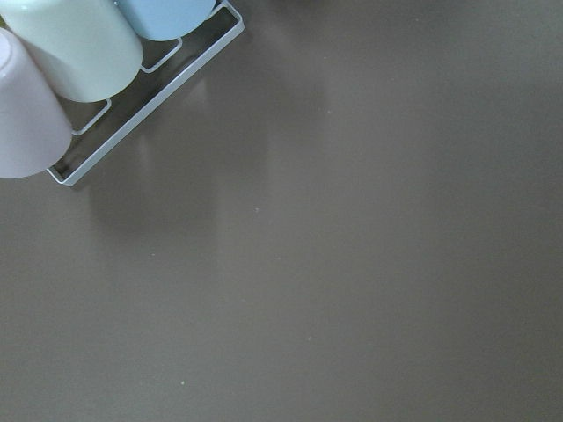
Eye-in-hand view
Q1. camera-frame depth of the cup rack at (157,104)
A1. Roughly 38.3 cm.

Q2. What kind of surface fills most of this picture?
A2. It's a plain, smooth grey-brown surface with a few tiny specks and some soft shadows.

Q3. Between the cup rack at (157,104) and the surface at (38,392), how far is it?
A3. Roughly 28.3 cm.

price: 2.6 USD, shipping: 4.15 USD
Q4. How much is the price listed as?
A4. The price is listed as 2.6 USD.

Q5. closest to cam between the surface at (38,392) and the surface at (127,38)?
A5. The surface at (127,38).

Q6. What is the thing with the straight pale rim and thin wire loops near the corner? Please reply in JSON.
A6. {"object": "rack"}

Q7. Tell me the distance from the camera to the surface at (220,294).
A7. Roughly 36.5 cm.

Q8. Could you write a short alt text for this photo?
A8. Pastel cups sit upside down on a rack in the top left corner of a mostly bare, dark surface.

